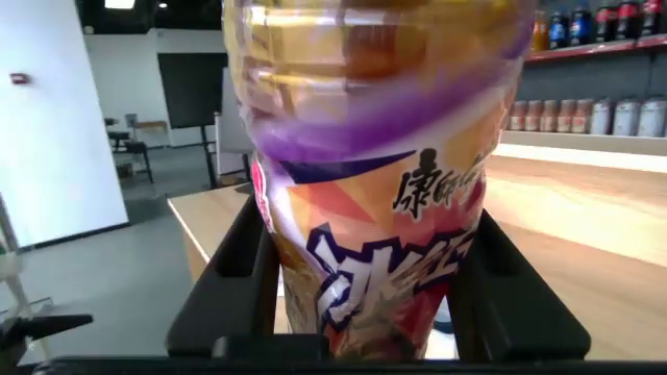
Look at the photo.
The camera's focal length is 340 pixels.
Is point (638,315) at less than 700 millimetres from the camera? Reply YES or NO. YES
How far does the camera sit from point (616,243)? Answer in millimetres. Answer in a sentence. Point (616,243) sits about 540 millimetres away.
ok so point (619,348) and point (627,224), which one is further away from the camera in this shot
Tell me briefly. Probably point (627,224).
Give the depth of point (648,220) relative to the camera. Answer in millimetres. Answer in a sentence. It's about 498 millimetres away.
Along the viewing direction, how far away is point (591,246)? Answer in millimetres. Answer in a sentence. Point (591,246) sits about 572 millimetres away.
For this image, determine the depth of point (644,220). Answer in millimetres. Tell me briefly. Estimated at 503 millimetres.
